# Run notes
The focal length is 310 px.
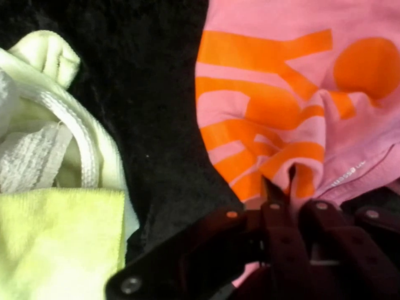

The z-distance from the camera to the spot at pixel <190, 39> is 0.256 meters.
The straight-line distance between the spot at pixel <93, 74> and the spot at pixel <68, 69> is 0.021 meters.
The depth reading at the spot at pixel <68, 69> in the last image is 0.279 meters.
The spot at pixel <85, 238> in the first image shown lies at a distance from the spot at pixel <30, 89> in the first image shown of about 0.129 meters.
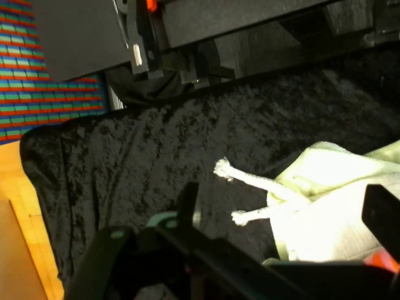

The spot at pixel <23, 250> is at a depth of 0.645 meters.
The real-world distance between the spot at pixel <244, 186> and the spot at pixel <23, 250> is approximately 0.506 meters.
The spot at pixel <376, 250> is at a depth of 0.290 meters.
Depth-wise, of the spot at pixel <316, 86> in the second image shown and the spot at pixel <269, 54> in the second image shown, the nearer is the spot at pixel <316, 86> in the second image shown.
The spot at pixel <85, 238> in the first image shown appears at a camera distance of 0.244 meters.
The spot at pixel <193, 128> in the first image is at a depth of 0.263 meters.
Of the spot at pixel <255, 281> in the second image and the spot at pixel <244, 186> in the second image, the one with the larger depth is the spot at pixel <244, 186> in the second image.
